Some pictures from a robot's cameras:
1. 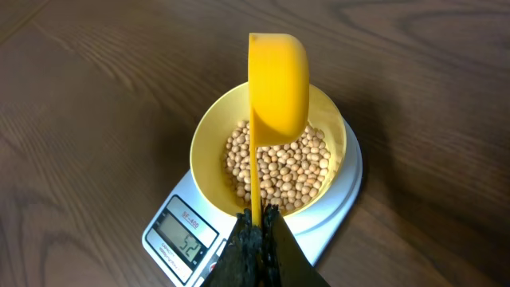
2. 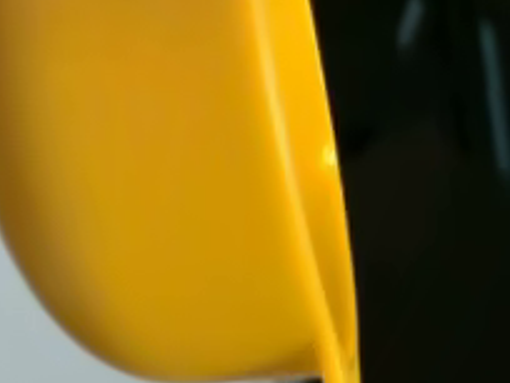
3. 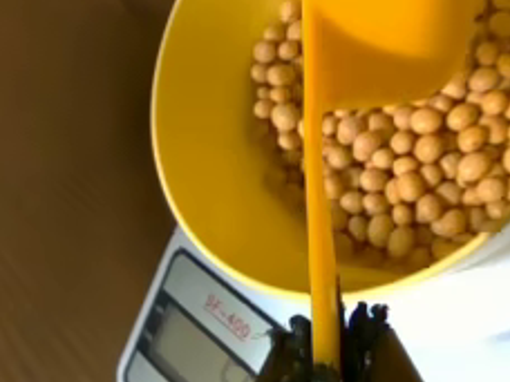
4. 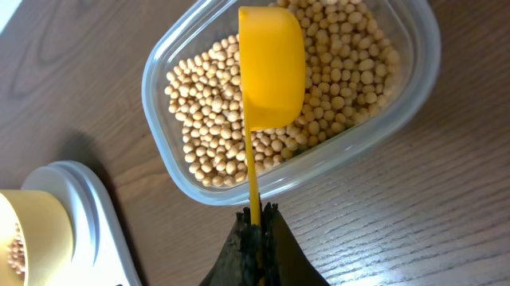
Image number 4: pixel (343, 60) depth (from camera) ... 153 mm
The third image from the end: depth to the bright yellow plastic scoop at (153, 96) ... 65 mm
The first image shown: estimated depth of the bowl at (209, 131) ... 224 mm
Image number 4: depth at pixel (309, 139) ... 150 mm
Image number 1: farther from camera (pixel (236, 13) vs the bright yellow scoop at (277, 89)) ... Pixel (236, 13)
